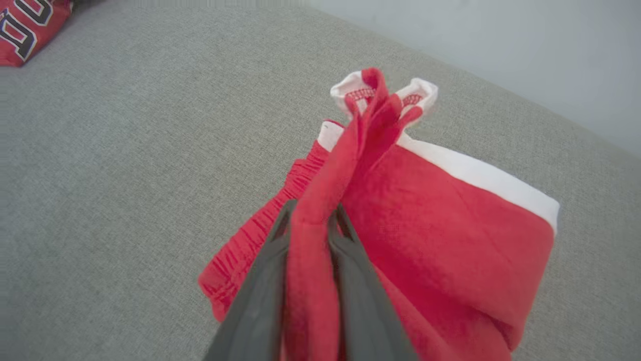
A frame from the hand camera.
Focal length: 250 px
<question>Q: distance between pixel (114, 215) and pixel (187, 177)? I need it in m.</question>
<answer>~0.055m</answer>
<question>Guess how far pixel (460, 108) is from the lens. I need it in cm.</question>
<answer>~21.4cm</answer>
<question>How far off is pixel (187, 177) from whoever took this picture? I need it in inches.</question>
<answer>~6.8in</answer>
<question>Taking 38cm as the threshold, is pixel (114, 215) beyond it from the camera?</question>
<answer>Nope</answer>
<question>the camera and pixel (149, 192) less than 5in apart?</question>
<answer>Nope</answer>
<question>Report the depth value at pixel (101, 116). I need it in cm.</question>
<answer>~19.2cm</answer>
